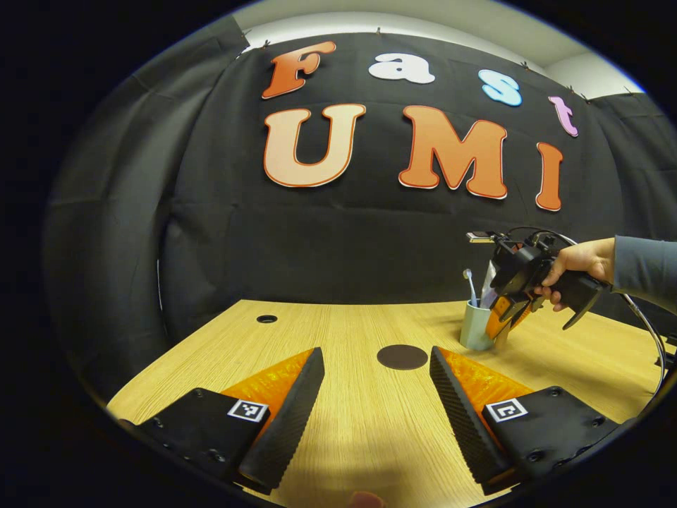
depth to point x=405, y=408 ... 24 cm
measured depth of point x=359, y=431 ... 20 cm
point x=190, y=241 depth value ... 58 cm
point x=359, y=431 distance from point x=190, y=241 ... 67 cm
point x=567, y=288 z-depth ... 20 cm
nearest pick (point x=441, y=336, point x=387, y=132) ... Point x=441, y=336
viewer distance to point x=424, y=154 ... 60 cm
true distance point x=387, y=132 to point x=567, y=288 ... 65 cm
